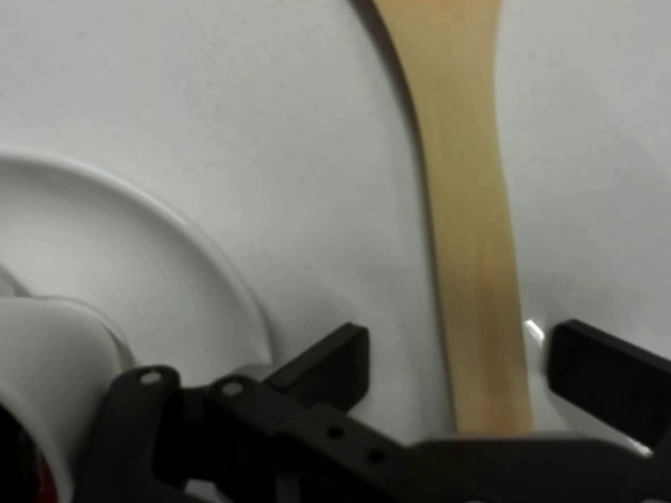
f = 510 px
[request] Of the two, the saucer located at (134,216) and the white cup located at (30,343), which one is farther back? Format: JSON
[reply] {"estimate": "saucer"}
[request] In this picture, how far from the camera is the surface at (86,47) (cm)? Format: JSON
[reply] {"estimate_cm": 12.5}
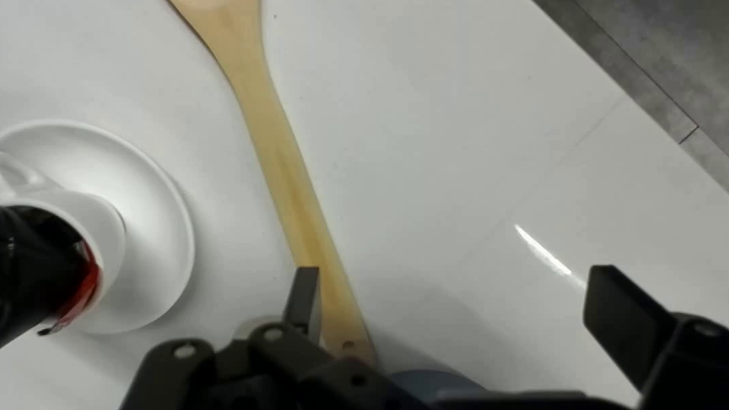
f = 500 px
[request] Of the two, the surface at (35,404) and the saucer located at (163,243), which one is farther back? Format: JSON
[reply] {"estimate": "surface at (35,404)"}
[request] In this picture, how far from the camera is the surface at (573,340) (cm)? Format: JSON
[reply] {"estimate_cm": 29.2}
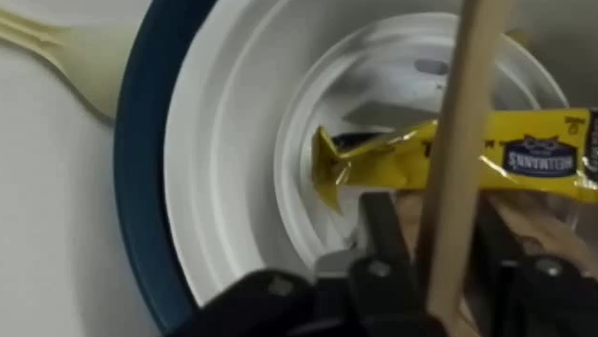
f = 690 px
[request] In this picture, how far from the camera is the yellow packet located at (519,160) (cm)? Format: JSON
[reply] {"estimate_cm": 20.8}
